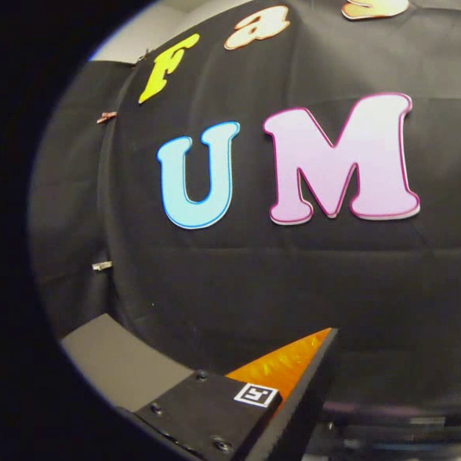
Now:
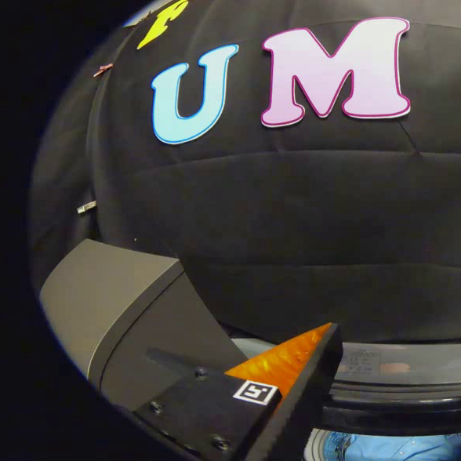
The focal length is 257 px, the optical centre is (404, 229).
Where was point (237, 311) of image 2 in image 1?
hidden
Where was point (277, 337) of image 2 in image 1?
hidden
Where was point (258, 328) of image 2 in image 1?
hidden
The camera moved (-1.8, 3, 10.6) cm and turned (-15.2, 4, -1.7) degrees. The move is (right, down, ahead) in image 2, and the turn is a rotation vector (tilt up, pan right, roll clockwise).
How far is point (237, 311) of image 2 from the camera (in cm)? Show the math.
In image 1: hidden, so can't triangulate
Depth by eye ≈ 63.7 cm
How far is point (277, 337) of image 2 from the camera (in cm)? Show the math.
In image 1: hidden, so can't triangulate
Depth by eye ≈ 69.6 cm
